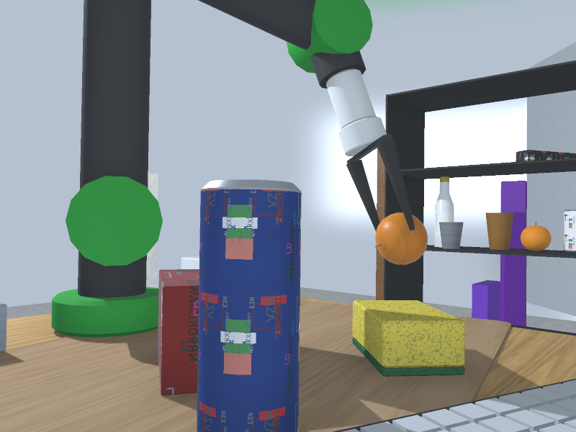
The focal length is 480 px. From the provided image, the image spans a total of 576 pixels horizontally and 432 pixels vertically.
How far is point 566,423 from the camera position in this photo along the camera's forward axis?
0.235m

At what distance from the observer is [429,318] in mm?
370

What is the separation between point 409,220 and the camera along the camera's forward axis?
2.039 feet

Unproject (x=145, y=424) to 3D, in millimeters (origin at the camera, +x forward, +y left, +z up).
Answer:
(267, 79, -116)

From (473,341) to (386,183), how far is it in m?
1.093

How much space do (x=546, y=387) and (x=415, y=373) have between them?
0.094 metres

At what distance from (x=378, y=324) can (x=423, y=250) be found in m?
0.295

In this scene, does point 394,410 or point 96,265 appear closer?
point 394,410

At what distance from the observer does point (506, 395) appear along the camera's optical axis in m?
0.272

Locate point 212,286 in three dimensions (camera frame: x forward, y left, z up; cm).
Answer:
(23.3, 3.7, -3.4)

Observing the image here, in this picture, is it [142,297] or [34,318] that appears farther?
[34,318]

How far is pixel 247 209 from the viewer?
0.228 meters

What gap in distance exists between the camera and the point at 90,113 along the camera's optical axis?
0.493 meters

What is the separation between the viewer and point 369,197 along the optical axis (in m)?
0.698

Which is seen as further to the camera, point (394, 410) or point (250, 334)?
point (394, 410)

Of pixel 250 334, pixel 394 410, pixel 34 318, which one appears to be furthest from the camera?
pixel 34 318

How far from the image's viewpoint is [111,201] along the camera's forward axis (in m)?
0.475

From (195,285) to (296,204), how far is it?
113 mm

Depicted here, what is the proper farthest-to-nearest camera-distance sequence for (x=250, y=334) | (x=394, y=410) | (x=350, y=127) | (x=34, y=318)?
(x=350, y=127), (x=34, y=318), (x=394, y=410), (x=250, y=334)

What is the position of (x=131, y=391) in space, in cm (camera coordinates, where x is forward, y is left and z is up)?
(31.9, 10.4, -11.7)

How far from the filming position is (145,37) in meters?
0.515

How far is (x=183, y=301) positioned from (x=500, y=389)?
0.230 m

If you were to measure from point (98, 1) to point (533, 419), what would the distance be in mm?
517
